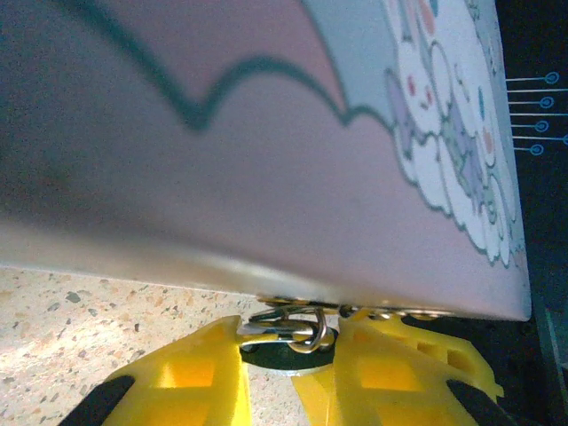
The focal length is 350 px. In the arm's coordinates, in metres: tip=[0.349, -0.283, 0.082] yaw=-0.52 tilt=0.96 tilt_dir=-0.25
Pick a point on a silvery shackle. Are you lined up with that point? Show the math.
Silvery shackle: pixel (302, 330)
Where the gripper would land if lowered straight down: (288, 339)
Offset right in the picture ≈ -0.005 m (measured parallel to the ground, though from here the point appears right of the landing spot)
Offset up in the picture ≈ 0.009 m
Picture right, in the arm's axes = (cos(yaw), sin(yaw)) = (cos(-0.52), sin(-0.52)) = (0.868, -0.497)
Picture up, in the arm's axes = (-sin(yaw), cos(yaw)) = (0.497, 0.868)
Move = offset right × picture right + offset up × picture up = -0.005 × (0.868, -0.497) + 0.009 × (0.497, 0.868) = (0.000, 0.010) m
Target = tip + move = (0.349, -0.283) + (0.000, 0.010) = (0.349, -0.273) m
Length of the move = √(0.000² + 0.010²) = 0.010 m
Lined up (within 0.02 m)? 0.010 < 0.02, so yes
